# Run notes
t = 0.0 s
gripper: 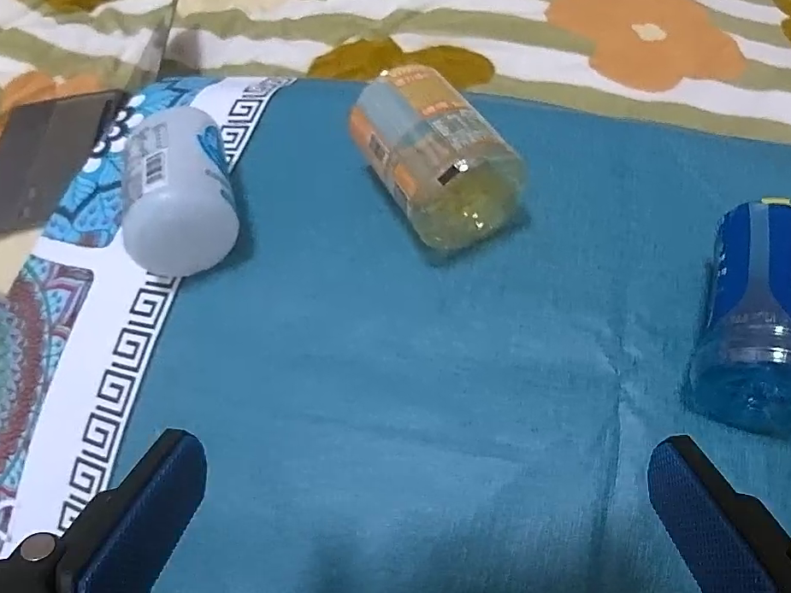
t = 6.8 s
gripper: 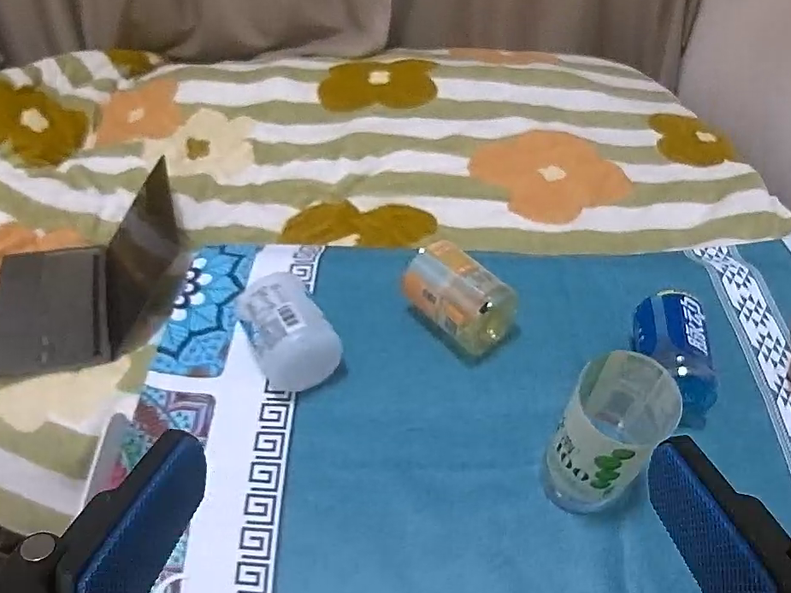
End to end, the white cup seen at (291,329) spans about 3.6 inches.
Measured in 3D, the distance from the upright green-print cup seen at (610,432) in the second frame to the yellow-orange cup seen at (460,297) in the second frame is 6.3 inches.
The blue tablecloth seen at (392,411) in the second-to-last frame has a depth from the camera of 8.8 inches.
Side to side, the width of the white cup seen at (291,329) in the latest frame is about 2.3 inches.
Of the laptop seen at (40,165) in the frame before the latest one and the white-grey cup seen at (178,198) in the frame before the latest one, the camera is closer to the white-grey cup.
